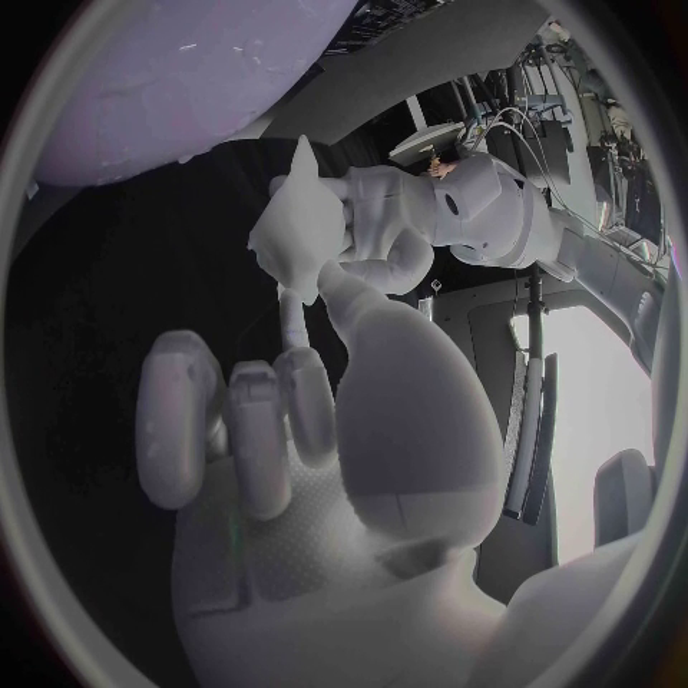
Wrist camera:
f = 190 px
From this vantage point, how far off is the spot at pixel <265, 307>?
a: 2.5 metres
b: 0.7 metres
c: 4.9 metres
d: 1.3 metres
b
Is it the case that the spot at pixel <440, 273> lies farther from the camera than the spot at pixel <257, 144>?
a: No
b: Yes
b
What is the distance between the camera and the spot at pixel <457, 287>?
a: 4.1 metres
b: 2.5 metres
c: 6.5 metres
b
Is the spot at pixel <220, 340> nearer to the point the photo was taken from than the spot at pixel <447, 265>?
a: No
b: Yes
b
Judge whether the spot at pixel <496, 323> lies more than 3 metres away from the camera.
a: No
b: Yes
a
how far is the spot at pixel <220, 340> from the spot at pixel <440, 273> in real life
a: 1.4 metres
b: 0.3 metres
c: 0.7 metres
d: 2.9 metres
d
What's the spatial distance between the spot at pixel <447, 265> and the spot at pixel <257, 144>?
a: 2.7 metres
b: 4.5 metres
a
